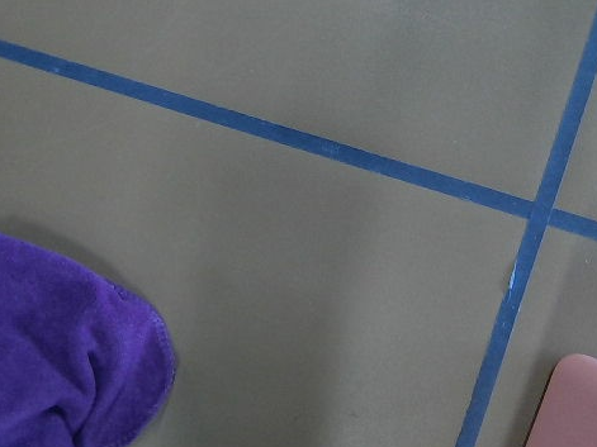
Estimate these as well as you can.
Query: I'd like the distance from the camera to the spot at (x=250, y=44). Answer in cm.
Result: 33.0 cm
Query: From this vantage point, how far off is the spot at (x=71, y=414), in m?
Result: 0.342 m
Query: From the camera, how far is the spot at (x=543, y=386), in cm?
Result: 31.9 cm
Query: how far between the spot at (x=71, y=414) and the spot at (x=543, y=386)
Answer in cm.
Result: 26.4 cm
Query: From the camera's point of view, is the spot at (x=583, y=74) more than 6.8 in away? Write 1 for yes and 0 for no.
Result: 1
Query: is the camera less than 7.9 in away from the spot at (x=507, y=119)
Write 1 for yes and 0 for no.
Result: 0
